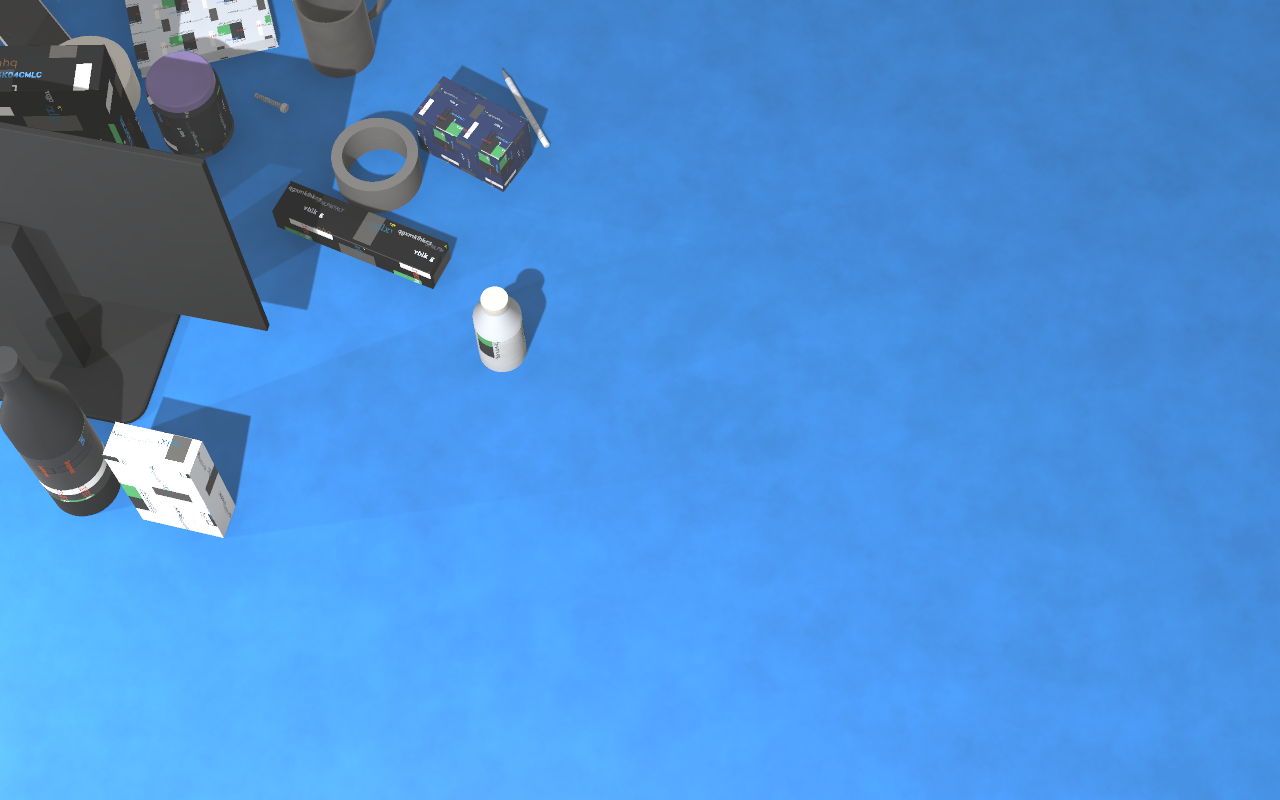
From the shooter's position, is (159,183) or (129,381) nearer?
(159,183)

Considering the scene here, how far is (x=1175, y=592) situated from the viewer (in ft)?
6.783

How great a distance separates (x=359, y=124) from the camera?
7.489 ft

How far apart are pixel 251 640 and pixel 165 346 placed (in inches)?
14.50

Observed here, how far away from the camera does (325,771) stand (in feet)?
6.545

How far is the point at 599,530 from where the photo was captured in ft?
6.913

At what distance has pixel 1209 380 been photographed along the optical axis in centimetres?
217.6

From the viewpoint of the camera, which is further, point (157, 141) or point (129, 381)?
point (157, 141)

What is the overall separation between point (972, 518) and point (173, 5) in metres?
1.155

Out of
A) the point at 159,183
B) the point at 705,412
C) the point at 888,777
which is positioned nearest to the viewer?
the point at 159,183

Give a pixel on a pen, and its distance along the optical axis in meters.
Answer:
(526,110), 2.337 meters

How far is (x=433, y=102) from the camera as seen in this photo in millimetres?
2265

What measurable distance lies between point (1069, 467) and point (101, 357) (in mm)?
1087

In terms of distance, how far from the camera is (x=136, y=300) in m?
2.060

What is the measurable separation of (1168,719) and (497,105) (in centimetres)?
101.1

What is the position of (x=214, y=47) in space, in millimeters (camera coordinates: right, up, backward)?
(-518, 429, -2368)

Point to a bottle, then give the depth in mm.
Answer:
[55, 439], 1959 mm

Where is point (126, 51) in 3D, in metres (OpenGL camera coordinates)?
(-0.631, 0.428, -2.391)

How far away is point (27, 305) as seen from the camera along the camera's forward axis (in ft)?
6.782
